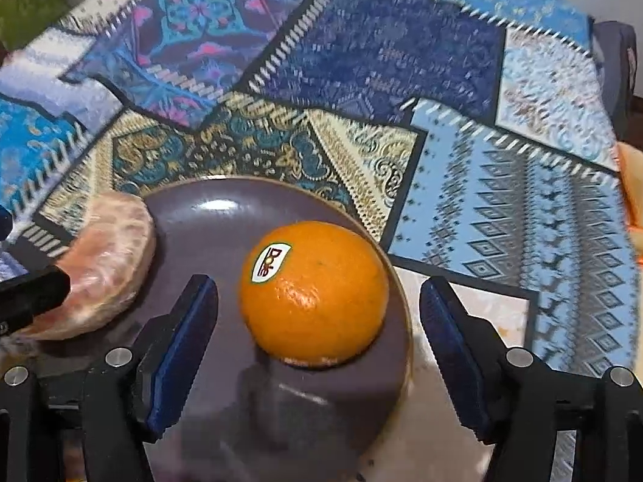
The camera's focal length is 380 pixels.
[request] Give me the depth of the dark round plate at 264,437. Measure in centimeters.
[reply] Around 14.6 cm.
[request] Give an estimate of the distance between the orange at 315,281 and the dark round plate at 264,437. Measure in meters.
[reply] Straight line: 0.081 m.
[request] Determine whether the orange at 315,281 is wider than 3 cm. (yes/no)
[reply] yes
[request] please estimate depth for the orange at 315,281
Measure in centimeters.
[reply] It's roughly 14.6 cm from the lens.
